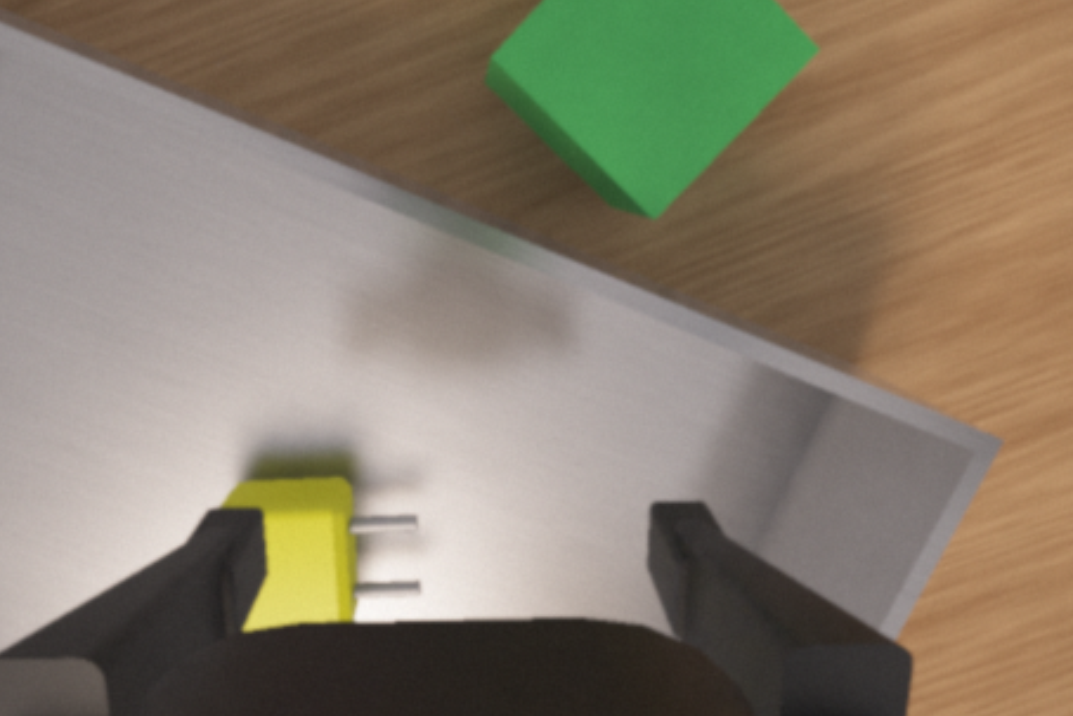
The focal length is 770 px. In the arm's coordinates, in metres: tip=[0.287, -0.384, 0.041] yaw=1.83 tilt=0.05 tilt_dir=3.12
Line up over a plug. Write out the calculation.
Plug: pixel (315, 551)
Spot straight below the gripper: (459, 403)
Error right in the picture: about -0.036 m
Error up in the picture: about -0.032 m
Picture right, in the arm's axes = (cos(yaw), sin(yaw)) = (cos(1.83), sin(1.83)) = (-0.256, 0.967)
Picture up, in the arm's axes = (-sin(yaw), cos(yaw)) = (-0.967, -0.256)
Move = error right * picture right + error up * picture up = -0.036 * (-0.256, 0.967) + (-0.032) * (-0.967, -0.256) = (0.040, -0.027) m
New position = tip + move = (0.287, -0.384) + (0.040, -0.027) = (0.327, -0.411) m
Distance to move = sqrt(0.040^2 + (-0.027)^2) = 0.048 m
Already lined up (within 0.02 m)? 0.048 >= 0.02, so no
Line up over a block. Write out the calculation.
Block: pixel (648, 55)
Spot straight below the gripper: (459, 403)
Error right in the picture: about 0.040 m
Error up in the picture: about 0.085 m
Picture right, in the arm's axes = (cos(yaw), sin(yaw)) = (cos(1.83), sin(1.83)) = (-0.256, 0.967)
Picture up, in the arm's axes = (-sin(yaw), cos(yaw)) = (-0.967, -0.256)
Move = error right * picture right + error up * picture up = 0.040 * (-0.256, 0.967) + 0.085 * (-0.967, -0.256) = (-0.092, 0.017) m
New position = tip + move = (0.287, -0.384) + (-0.092, 0.017) = (0.195, -0.367) m
Distance to move = sqrt((-0.092)^2 + 0.017^2) = 0.094 m
Already lined up (within 0.02 m)? 0.094 >= 0.02, so no
